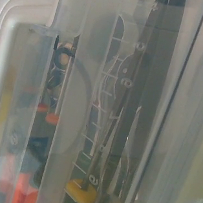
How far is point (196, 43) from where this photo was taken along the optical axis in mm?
135

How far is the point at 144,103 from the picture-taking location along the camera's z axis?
14.4 centimetres

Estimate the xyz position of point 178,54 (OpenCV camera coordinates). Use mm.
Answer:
(43, -26, 140)

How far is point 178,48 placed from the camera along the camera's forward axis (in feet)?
0.462

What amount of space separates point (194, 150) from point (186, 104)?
2.3cm

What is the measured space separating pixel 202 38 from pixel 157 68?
0.028 meters

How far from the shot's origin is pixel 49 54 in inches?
6.78

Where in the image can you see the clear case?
(83, 65)

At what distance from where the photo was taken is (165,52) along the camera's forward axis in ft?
0.476

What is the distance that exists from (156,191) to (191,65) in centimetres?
6.7

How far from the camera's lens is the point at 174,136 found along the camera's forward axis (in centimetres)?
13.1

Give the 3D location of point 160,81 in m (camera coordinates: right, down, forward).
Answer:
(0.033, -0.011, 0.142)

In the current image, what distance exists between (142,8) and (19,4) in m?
0.079

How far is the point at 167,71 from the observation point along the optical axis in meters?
0.142

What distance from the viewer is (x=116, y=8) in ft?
0.557
